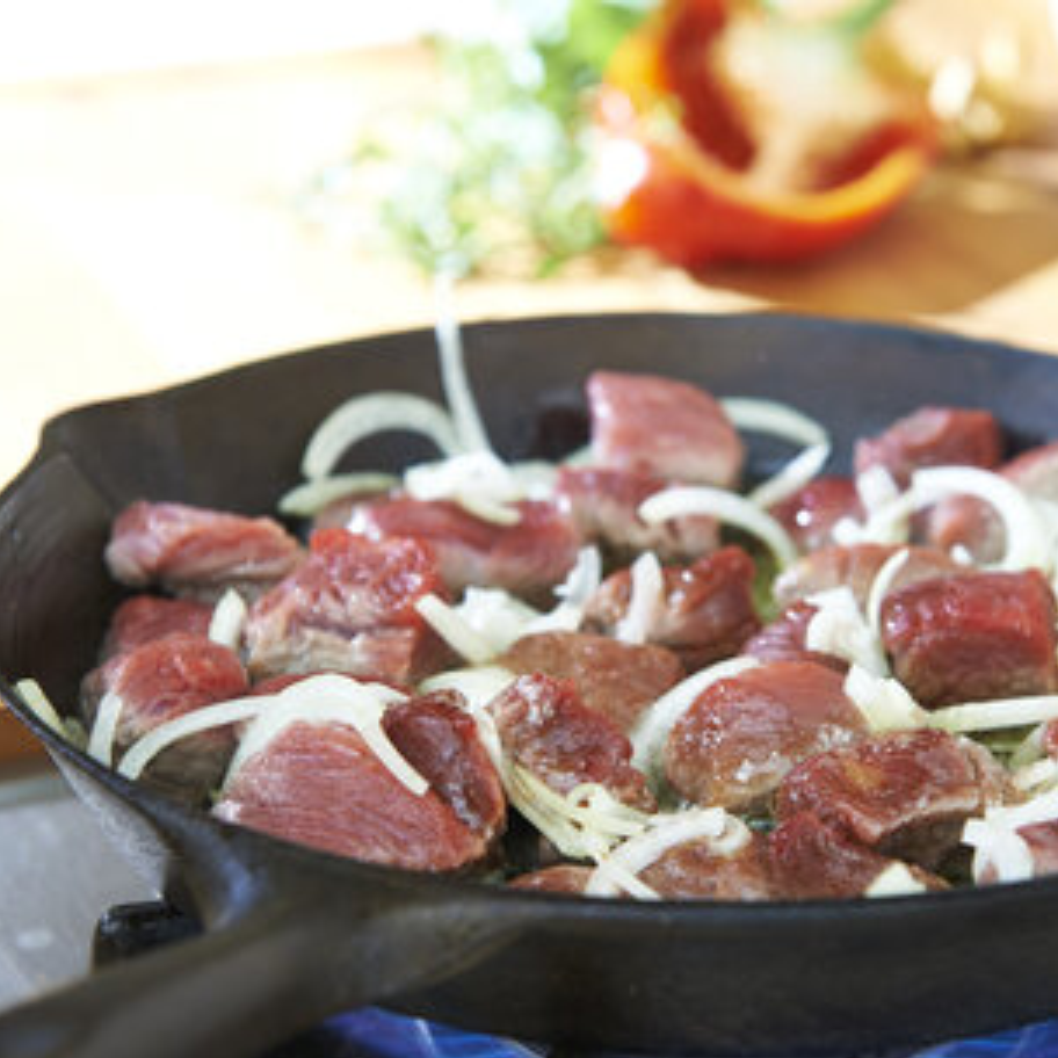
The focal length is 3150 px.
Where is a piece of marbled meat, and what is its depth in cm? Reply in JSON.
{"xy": [346, 802], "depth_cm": 56.8}
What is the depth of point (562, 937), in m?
0.505
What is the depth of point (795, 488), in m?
0.728
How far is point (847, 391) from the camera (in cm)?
74.4
